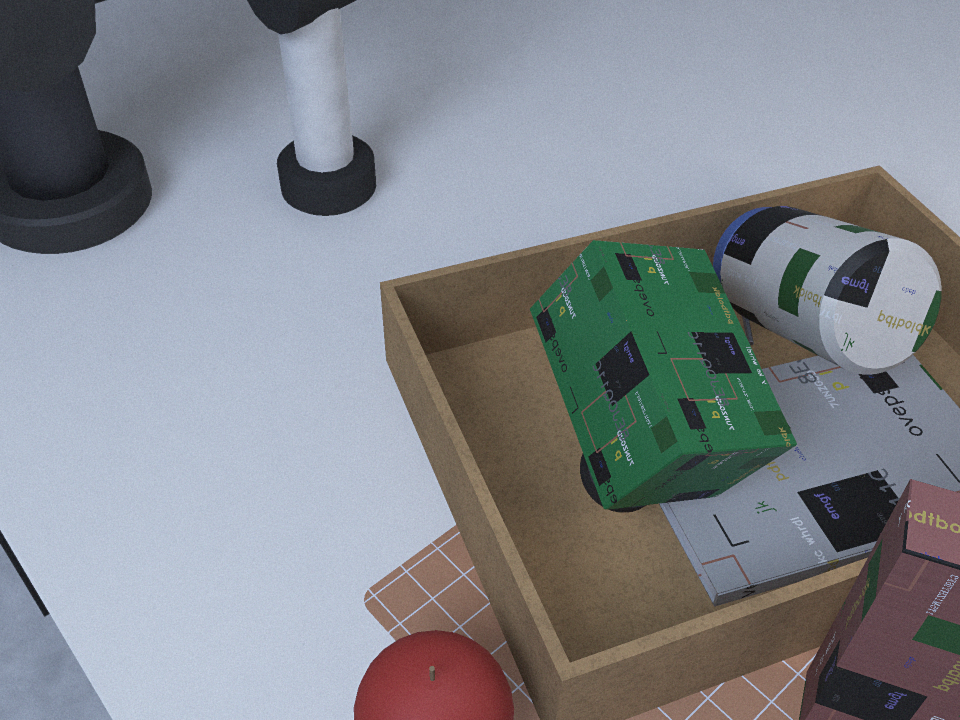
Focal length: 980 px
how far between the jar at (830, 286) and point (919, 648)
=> approximately 9.1 in
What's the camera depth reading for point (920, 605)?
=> approximately 16.3 in
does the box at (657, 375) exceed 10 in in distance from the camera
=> yes
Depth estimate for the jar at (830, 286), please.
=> approximately 23.2 in
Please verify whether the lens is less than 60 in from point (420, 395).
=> yes
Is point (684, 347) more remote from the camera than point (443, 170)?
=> no
